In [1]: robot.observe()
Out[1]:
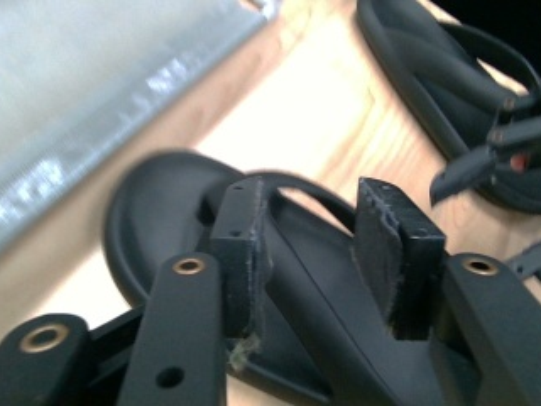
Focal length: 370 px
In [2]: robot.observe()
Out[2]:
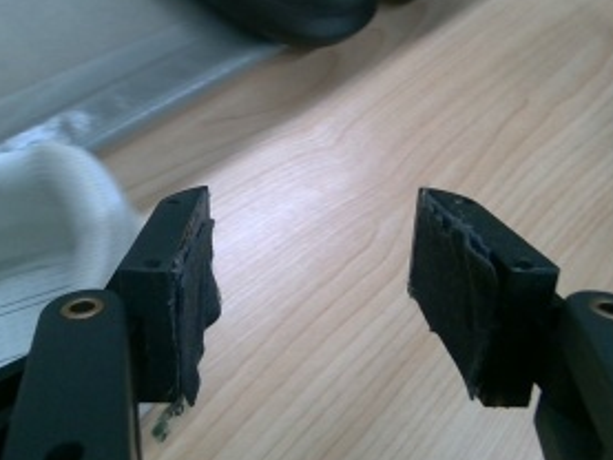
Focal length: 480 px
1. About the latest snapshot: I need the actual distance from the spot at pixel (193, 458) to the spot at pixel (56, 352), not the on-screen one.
Roughly 13.1 centimeters.
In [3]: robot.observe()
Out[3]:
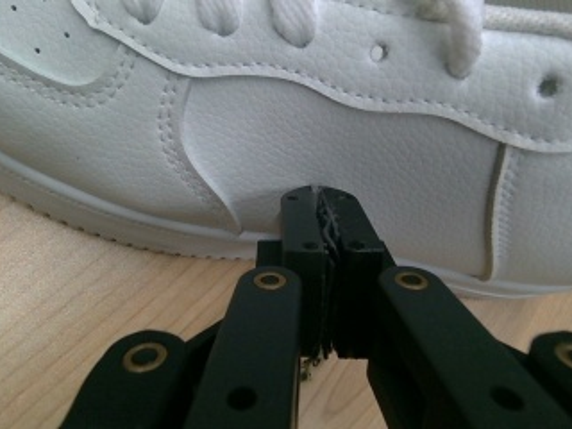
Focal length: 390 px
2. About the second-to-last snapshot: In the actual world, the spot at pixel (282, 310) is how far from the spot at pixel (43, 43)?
Straight line: 17.3 centimeters.
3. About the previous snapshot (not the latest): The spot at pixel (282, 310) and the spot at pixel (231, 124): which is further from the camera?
It would be the spot at pixel (231, 124).
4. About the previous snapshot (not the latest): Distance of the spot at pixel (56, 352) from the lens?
It's about 6.0 centimeters away.
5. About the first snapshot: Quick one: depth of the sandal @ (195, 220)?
Looks like 22.6 centimeters.
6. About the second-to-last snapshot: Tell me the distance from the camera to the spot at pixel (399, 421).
20.3 centimeters, roughly.
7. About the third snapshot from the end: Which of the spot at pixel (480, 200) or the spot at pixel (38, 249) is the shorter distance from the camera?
The spot at pixel (38, 249).
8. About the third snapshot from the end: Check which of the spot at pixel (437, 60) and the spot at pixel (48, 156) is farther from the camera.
The spot at pixel (437, 60), by depth.
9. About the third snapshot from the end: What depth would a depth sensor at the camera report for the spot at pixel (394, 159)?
31.6 centimeters or so.
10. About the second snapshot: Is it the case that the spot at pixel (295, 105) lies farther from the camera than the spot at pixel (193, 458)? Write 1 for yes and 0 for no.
1
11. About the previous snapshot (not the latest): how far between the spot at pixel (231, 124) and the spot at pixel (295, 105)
Approximately 3.9 centimeters.
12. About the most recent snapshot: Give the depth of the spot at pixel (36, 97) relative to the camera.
Depth: 10.4 centimeters.
